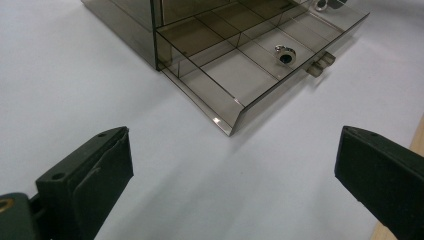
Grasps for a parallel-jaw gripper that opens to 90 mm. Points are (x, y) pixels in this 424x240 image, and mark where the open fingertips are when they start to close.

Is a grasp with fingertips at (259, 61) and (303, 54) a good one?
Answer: Yes

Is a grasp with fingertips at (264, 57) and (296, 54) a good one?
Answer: Yes

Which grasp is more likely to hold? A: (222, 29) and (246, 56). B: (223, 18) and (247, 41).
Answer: A

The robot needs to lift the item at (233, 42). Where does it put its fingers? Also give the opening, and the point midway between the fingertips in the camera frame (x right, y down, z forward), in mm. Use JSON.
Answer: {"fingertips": [[228, 29], [243, 55]], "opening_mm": 43, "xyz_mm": [24, -78, 217]}

